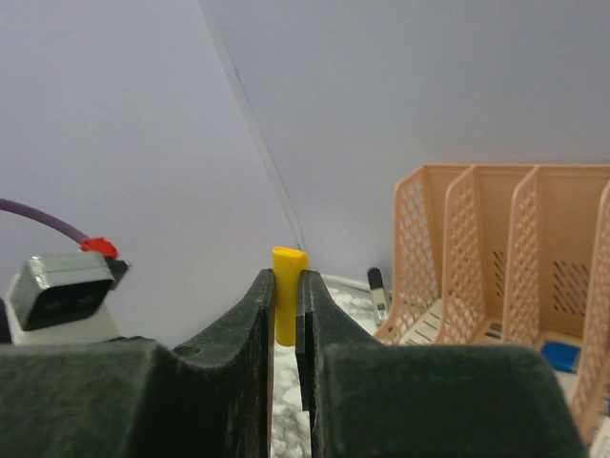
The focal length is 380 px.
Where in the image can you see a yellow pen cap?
(289, 303)

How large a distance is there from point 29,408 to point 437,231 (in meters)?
0.63

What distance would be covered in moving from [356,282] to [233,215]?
12.18 inches

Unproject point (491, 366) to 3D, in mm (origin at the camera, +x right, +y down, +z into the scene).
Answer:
(17, 12, 34)

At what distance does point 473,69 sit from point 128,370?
536 millimetres

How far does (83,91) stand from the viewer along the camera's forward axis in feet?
1.99

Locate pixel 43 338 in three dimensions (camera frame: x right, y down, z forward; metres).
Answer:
(-0.151, 0.062, 0.213)

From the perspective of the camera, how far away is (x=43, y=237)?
1.939ft

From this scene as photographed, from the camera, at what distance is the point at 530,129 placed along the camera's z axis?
0.46m

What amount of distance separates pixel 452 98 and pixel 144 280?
0.61m

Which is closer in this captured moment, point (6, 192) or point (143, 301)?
point (6, 192)

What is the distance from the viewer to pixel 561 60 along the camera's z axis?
15.82 inches

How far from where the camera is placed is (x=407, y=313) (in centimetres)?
60.0

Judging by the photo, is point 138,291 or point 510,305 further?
point 138,291

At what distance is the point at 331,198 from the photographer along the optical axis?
778mm

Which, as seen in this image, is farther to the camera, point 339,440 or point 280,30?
point 280,30

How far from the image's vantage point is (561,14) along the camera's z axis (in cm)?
38.7

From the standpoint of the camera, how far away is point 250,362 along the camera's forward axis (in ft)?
0.21
